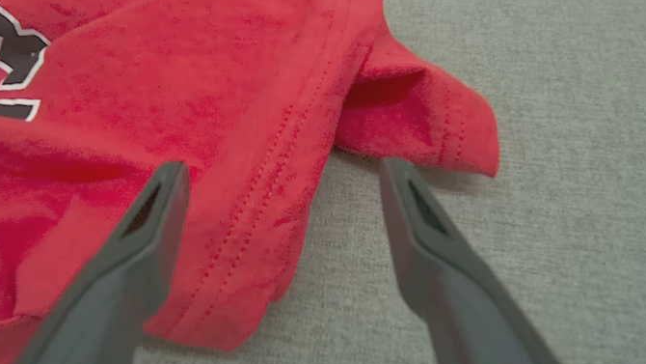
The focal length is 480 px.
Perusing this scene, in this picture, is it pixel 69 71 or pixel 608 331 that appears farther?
pixel 69 71

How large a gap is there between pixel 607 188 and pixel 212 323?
13.9 centimetres

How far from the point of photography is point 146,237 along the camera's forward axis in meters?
0.082

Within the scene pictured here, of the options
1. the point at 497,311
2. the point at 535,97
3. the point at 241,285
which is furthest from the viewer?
the point at 535,97

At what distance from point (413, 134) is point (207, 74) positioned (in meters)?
0.077

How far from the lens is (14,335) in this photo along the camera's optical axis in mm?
125

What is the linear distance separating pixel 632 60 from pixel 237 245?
19.6 centimetres

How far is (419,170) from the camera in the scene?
17.7 cm

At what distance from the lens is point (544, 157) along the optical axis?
0.600 ft

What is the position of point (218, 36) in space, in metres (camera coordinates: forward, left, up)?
(0.173, 0.039, 0.055)

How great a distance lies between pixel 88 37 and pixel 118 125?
42 mm

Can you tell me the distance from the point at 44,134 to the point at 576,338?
17.8 cm

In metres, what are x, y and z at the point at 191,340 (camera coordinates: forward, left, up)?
(0.130, 0.036, -0.043)

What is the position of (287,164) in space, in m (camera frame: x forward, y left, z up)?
(0.132, 0.010, 0.005)

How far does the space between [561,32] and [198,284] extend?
20.6 centimetres

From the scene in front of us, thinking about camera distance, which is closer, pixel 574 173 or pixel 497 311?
pixel 497 311

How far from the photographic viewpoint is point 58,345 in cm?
6.2

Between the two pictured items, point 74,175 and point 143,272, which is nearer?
point 143,272

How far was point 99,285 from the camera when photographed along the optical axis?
0.072 m

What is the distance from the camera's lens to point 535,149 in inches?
7.29

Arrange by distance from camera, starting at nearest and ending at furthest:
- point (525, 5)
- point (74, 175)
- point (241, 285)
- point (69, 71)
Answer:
1. point (241, 285)
2. point (74, 175)
3. point (69, 71)
4. point (525, 5)

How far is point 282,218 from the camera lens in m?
0.128

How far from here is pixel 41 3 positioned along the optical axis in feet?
0.629
